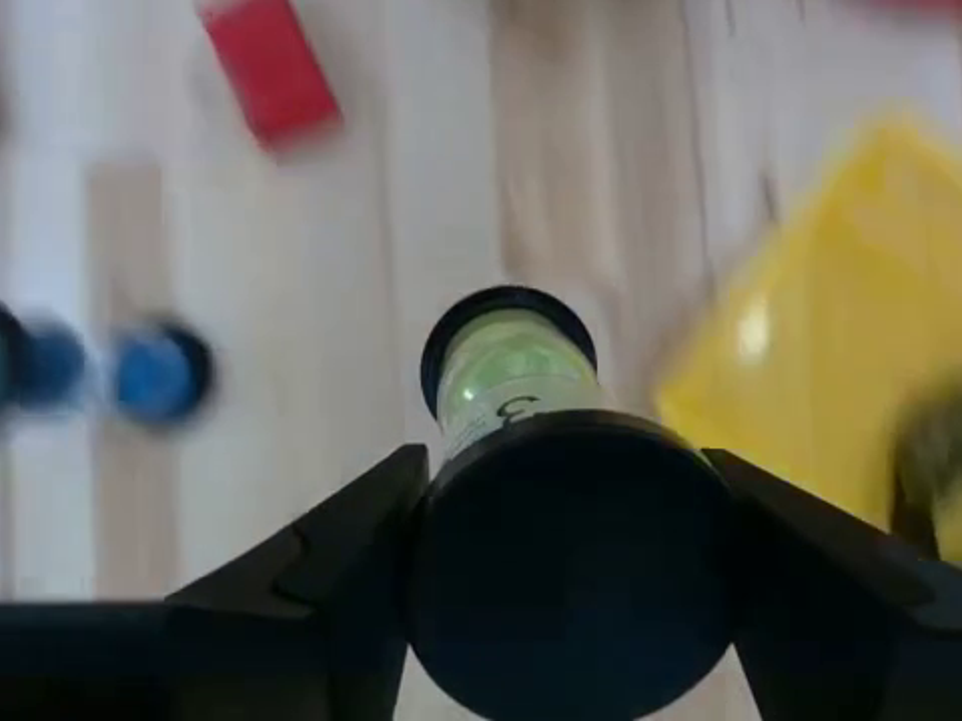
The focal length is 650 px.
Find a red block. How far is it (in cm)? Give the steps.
Pixel: (289, 83)
Endpoints: (233, 83), (309, 49)
Span in the image = √((309 - 233)² + (83 - 49)²) = 83 px
Physical span ≈ 3.3 cm
Depth = focal length · physical span / span in the image = 650 · 3.3 / 83 = 25.8 cm
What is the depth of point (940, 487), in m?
0.21
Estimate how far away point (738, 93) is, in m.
0.25
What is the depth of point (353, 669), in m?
0.07
